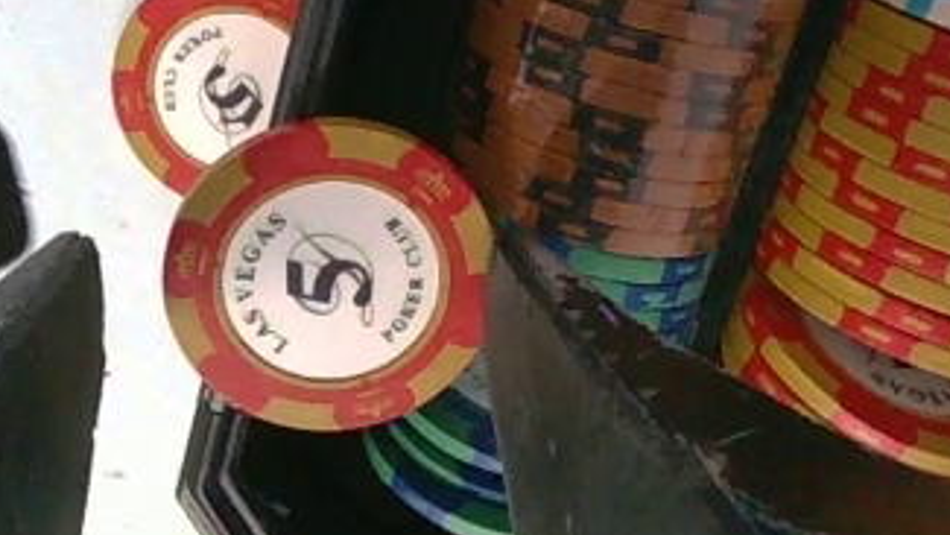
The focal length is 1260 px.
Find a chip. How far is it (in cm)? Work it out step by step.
Pixel: (334, 229)
Endpoints: (307, 427), (342, 122)
Apparent size = √((342 − 307)² + (427 − 122)²) = 307 px
Actual size ≈ 3.7 cm
Distance from the camera = focal length × actual size / apparent size = 1260 × 3.7 / 307 = 15.2 cm
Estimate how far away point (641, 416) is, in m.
0.090
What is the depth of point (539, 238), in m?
0.149
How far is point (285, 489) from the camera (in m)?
0.166
